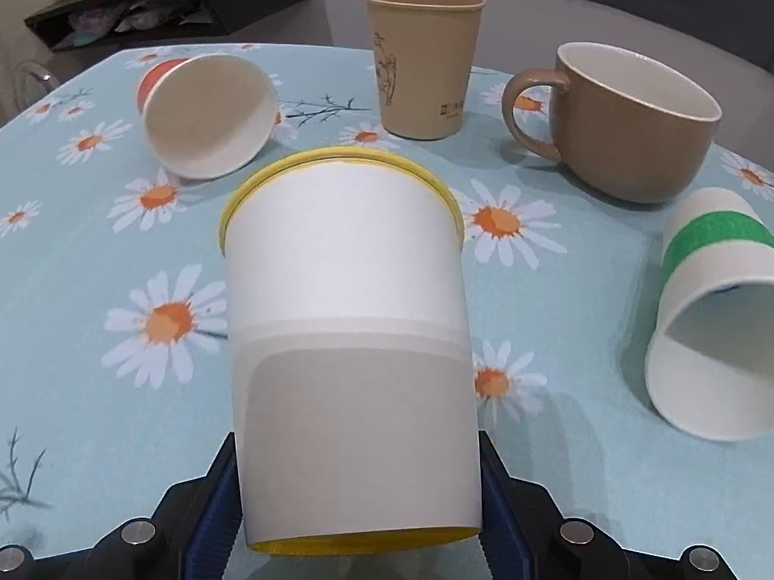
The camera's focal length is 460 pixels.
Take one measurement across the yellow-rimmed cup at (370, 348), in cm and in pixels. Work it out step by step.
Real size ≈ 5.3 cm
Endpoints: (233, 359), (469, 341)
Size in pixels = sqrt((469 - 233)^2 + (359 - 341)^2) = 237 px
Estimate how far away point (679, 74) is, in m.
0.194
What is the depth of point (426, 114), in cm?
24.3
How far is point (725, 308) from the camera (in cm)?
16.3
